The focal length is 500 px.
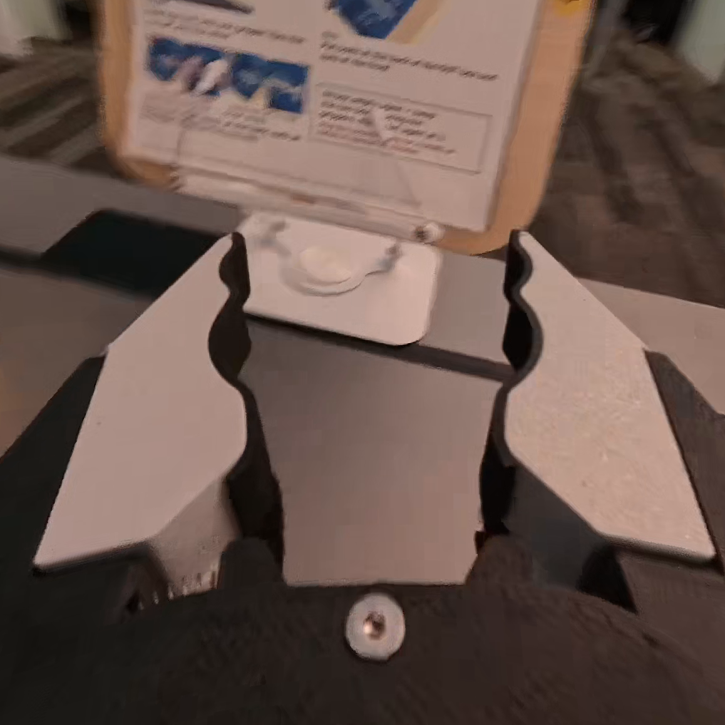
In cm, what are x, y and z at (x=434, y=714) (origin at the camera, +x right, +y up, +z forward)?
(0.7, -3.0, 5.0)

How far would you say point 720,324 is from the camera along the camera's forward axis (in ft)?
1.722

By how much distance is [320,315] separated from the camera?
483mm

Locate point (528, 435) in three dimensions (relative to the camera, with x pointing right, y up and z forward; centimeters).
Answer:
(2.5, -1.0, 7.6)

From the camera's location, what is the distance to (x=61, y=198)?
1.900 ft

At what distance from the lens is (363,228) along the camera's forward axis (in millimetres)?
366

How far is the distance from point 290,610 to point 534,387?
48mm

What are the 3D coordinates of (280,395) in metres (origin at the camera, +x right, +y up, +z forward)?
(-0.066, -0.021, 0.428)

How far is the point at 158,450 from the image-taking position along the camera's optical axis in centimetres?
7.6

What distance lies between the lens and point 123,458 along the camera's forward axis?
7.6cm

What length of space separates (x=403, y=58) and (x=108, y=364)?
0.313 m

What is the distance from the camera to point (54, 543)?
67 millimetres

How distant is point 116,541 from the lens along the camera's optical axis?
0.067 metres

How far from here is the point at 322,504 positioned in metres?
0.374
